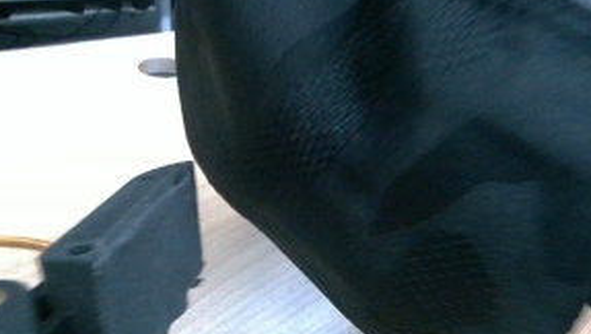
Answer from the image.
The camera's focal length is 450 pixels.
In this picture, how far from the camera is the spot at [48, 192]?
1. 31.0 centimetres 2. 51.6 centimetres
1.
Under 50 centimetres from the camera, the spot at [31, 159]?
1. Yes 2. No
1.
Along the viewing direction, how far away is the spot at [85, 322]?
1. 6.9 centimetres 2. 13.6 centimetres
1.
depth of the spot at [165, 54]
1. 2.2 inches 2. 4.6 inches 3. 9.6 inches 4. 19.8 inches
4.
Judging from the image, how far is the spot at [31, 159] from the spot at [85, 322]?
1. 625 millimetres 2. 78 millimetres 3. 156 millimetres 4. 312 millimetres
4.
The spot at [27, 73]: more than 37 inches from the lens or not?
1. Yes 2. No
2.
